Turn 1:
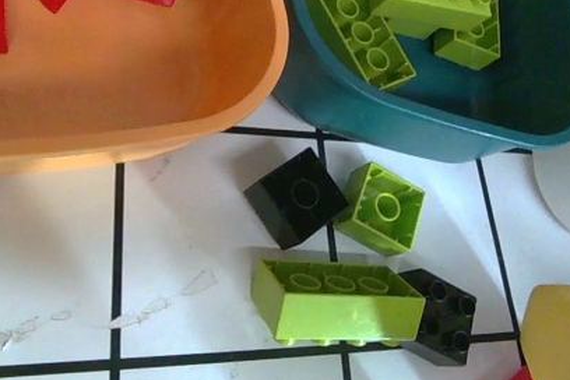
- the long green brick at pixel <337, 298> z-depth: 8 in
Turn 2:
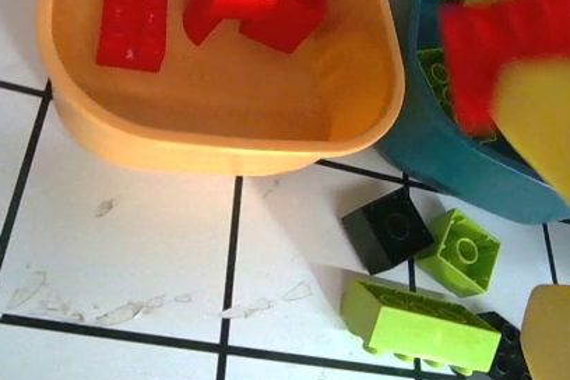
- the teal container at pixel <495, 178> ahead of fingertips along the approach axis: 6 in
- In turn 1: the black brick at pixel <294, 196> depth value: 9 in
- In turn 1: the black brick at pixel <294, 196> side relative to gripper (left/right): right
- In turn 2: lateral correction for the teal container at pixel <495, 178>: 5 in right
